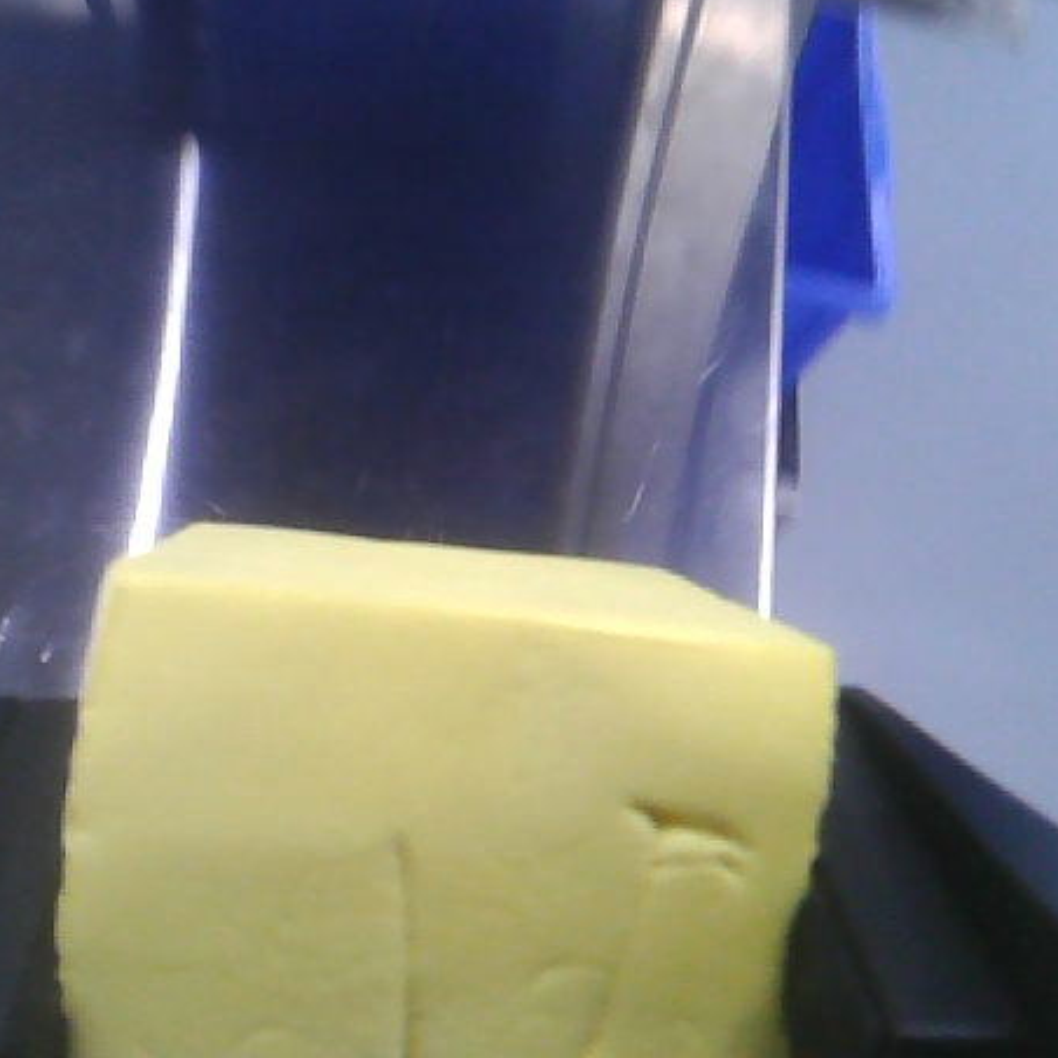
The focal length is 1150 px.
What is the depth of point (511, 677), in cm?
8.0
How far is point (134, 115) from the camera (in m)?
0.37
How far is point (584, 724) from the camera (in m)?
0.08
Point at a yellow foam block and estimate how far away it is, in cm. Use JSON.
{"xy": [415, 801], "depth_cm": 8.0}
